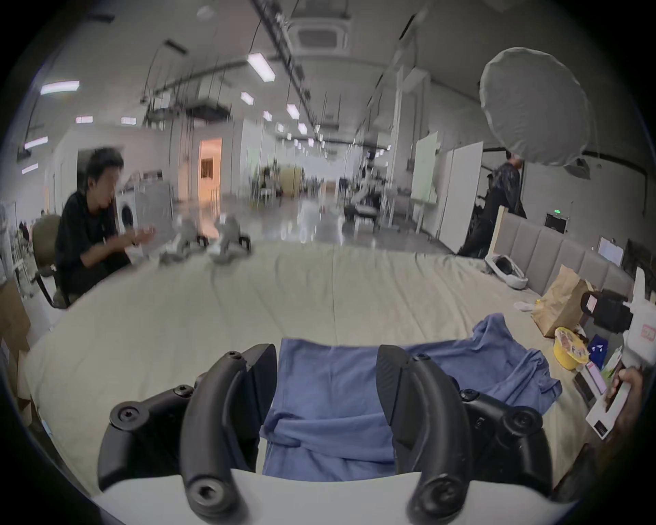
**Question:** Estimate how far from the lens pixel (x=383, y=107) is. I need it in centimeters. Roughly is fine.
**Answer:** 516 cm.

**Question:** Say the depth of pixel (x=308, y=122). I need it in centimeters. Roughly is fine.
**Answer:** 585 cm.

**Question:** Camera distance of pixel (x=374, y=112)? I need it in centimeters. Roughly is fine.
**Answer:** 546 cm.

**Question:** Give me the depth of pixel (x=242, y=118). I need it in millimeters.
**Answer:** 5004 mm.

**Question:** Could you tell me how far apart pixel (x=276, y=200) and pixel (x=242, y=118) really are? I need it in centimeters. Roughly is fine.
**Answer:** 332 cm.

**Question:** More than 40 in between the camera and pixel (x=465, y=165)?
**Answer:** Yes.

